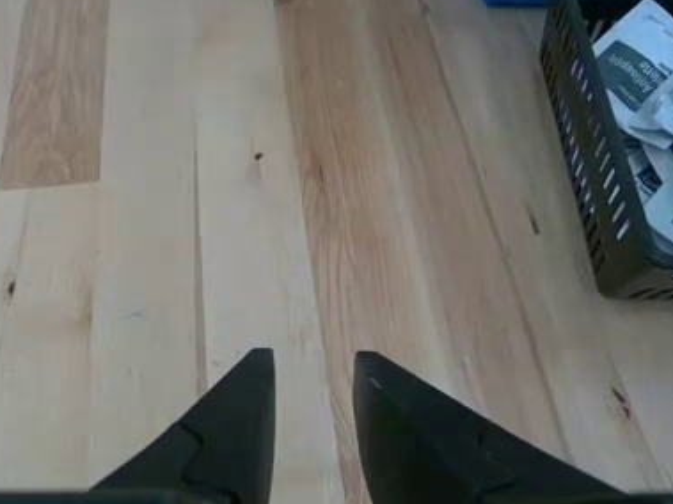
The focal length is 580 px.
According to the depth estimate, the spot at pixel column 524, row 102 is 0.279 meters from the camera.
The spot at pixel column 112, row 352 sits 0.203 meters from the camera.
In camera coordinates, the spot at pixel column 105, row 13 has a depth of 0.294 meters.
